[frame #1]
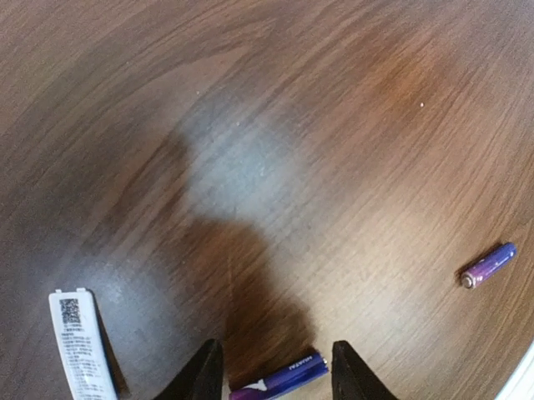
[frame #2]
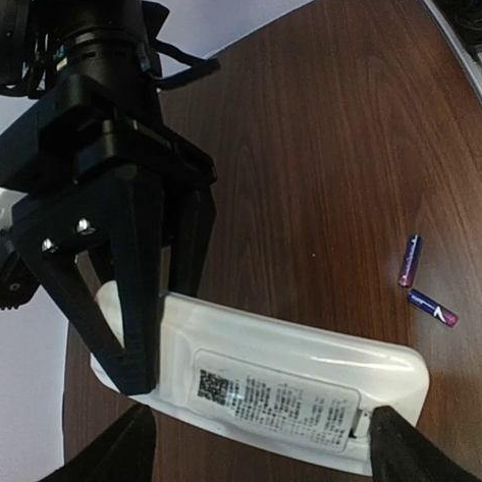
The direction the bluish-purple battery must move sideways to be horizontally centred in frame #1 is left.
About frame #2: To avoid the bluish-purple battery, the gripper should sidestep left.
